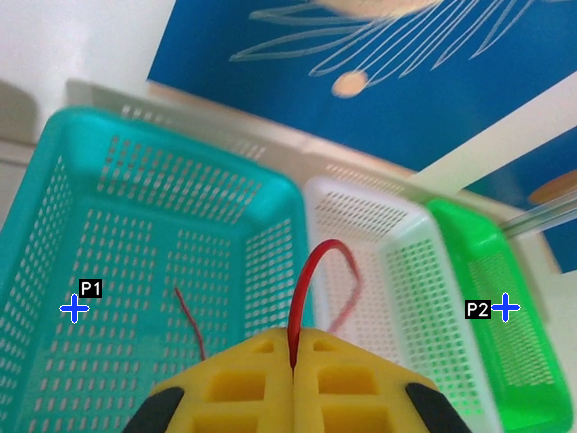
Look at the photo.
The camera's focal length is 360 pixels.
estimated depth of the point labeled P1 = 33.1 cm.
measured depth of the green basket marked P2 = 67.9 cm.
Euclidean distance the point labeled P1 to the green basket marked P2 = 71.7 cm.
